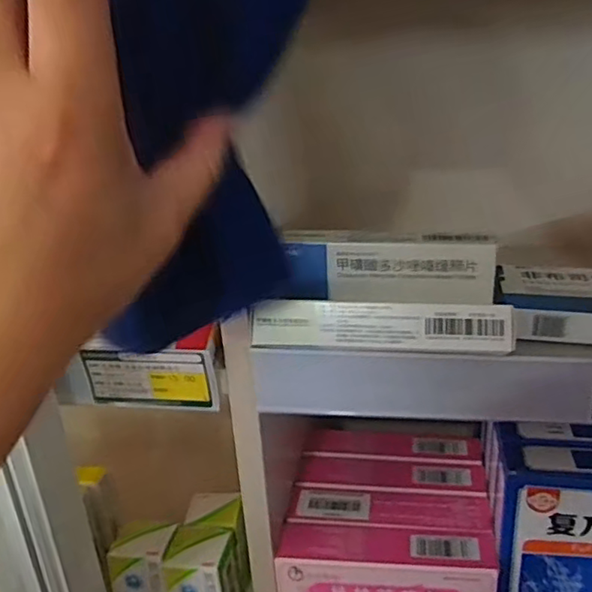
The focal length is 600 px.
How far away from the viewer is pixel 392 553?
0.385 metres

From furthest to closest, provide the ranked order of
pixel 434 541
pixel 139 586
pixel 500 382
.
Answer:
pixel 139 586 → pixel 434 541 → pixel 500 382

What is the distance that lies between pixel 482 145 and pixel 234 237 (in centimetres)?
26.8

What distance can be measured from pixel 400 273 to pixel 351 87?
190 millimetres

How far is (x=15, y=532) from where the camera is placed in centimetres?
35.8

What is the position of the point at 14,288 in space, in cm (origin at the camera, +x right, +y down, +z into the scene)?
(-8.2, -0.3, 18.8)

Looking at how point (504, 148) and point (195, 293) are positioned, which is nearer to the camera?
point (195, 293)

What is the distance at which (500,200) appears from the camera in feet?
1.583

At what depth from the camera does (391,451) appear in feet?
1.599

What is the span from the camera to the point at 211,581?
415mm

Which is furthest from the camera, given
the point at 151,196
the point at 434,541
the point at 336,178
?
the point at 336,178

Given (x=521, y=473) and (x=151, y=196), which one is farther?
(x=521, y=473)

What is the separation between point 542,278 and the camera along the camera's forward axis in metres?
0.364

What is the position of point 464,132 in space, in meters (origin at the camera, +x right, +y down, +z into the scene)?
(0.132, -0.129, 0.451)

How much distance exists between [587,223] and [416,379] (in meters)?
0.221

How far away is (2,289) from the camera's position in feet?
0.614

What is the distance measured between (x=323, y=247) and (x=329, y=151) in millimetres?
163

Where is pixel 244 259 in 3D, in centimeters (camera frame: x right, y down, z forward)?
(-2.2, -1.7, 27.5)

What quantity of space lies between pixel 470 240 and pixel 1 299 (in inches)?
9.29

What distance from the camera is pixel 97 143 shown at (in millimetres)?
189

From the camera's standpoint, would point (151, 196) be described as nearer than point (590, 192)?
Yes

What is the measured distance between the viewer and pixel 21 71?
179 millimetres

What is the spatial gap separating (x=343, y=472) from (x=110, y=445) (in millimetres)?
274
